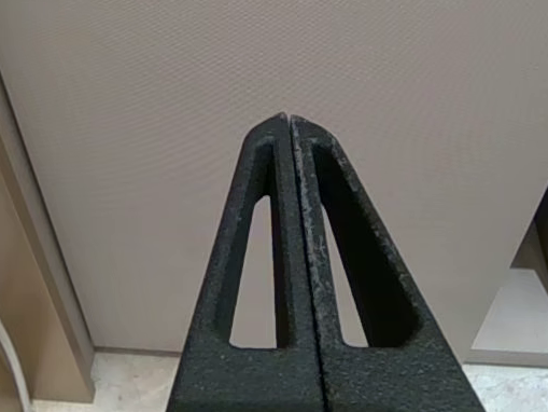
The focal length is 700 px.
Along the camera's viewing axis, the spot at x=516, y=184 is 0.557 m out.
Going straight from the spot at x=516, y=184 to the spot at x=490, y=156 covers 0.040 m.
The camera is separated from the spot at x=210, y=160 by 0.544 m.
The spot at x=228, y=92 is at a depth of 0.488 m.
Seen from the camera, the spot at x=246, y=4 lies at a depth of 0.430 m.
Seen from the camera, the spot at x=158, y=259 lies at a depth of 0.655 m.
The straight-line distance between the spot at x=158, y=259 and the spot at x=228, y=92 is 0.224 m.
In camera coordinates, the spot at x=172, y=292 has a depth of 0.700 m.
